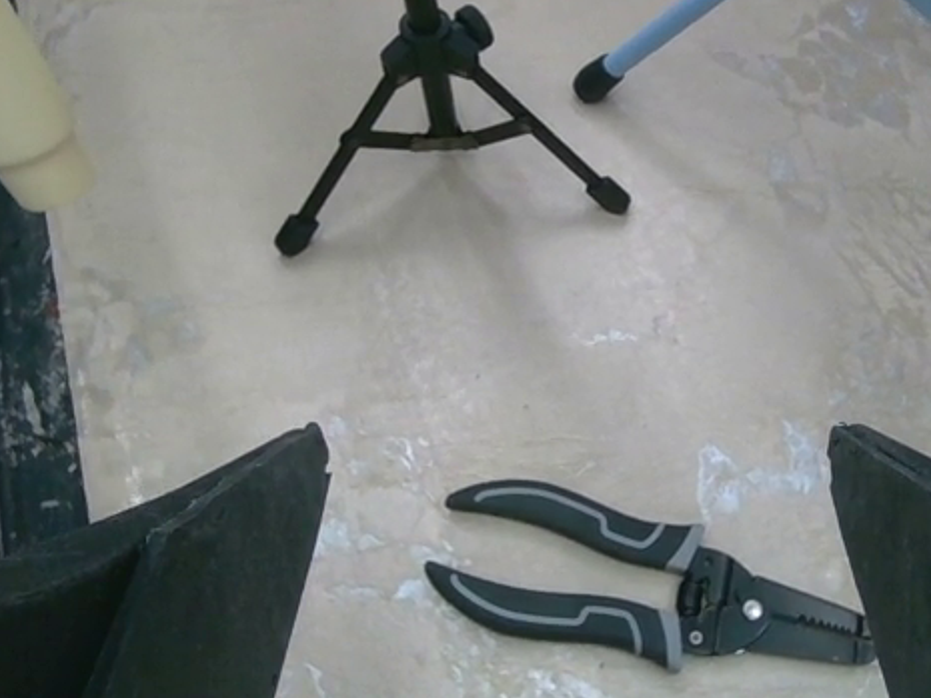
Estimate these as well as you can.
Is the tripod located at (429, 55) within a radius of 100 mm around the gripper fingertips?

Nope

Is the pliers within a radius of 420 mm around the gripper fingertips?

Yep

